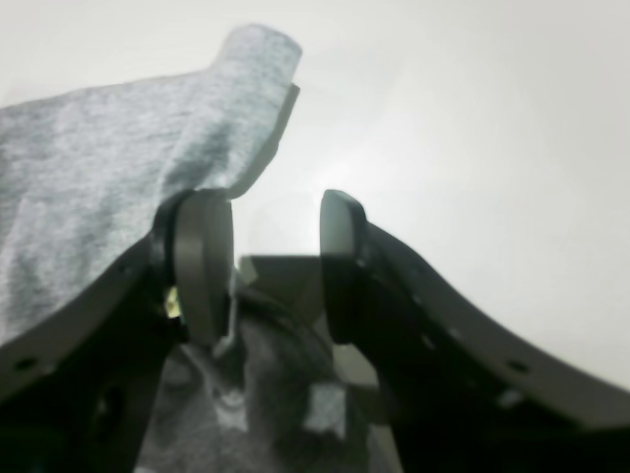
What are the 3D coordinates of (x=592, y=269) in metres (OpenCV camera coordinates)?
(0.084, 0.010, 0.115)

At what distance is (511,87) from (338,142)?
0.185 ft

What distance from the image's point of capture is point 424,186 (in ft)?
0.38

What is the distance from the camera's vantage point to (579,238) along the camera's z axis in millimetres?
115

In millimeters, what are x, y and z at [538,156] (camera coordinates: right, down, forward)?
(69, -25, 116)

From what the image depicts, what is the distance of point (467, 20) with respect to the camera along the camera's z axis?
0.386ft

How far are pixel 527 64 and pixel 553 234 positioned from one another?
5.4 cm

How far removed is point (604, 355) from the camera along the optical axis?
0.378ft

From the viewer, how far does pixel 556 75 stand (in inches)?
4.59

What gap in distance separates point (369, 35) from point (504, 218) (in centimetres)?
7.3

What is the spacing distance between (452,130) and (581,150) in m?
0.04

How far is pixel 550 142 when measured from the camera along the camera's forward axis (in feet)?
0.38

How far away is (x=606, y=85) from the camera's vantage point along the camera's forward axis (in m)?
0.12

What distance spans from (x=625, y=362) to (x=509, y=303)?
3.9cm

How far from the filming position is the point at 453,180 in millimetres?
116

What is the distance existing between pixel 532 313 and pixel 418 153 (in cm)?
6.0

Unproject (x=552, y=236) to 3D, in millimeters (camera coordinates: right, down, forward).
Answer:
(73, 0, 115)

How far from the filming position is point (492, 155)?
0.12 metres
